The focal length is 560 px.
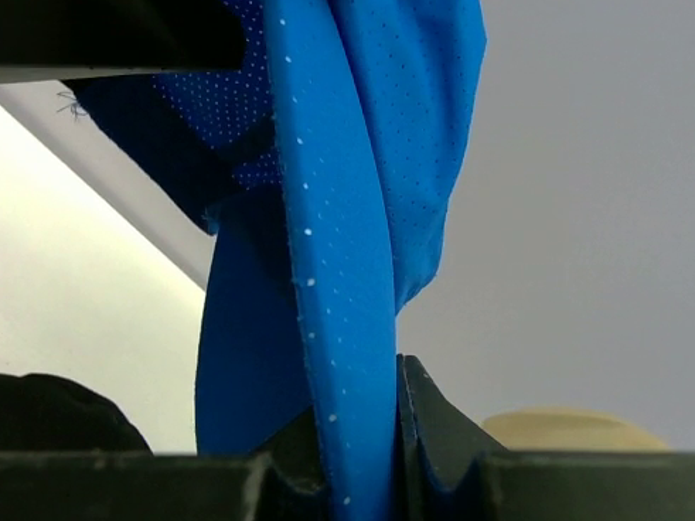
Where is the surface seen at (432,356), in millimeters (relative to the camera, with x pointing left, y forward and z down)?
(-108, 697, 121)

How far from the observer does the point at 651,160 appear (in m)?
0.51

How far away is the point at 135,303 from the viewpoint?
65.6cm

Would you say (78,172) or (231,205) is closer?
(231,205)

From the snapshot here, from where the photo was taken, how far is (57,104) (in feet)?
2.20

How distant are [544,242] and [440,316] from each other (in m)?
0.15

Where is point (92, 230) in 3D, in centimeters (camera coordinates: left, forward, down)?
(29.6, 66.9, -3.5)

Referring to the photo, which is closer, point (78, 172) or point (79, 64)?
point (79, 64)

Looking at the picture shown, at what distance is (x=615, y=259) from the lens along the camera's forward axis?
1.850 feet

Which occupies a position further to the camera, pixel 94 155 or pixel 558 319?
pixel 94 155

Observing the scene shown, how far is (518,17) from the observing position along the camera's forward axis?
482mm

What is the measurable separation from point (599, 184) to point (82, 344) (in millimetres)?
546

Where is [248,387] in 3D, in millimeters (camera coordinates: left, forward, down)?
(30, 172, 39)

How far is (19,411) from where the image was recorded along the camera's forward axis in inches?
12.02

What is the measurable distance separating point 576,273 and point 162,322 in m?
0.48

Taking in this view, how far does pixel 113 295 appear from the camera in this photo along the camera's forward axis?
644mm

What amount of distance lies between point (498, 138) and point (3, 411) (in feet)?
1.48

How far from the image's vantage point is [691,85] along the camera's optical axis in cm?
46.4

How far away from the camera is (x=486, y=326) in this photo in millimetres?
652

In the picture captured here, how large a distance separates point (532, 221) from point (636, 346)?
0.20 m

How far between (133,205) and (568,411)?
569mm

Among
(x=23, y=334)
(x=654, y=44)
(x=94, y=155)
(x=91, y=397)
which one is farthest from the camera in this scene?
(x=94, y=155)

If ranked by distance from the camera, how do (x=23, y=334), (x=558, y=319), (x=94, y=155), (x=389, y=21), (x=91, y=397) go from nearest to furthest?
1. (x=389, y=21)
2. (x=91, y=397)
3. (x=23, y=334)
4. (x=558, y=319)
5. (x=94, y=155)
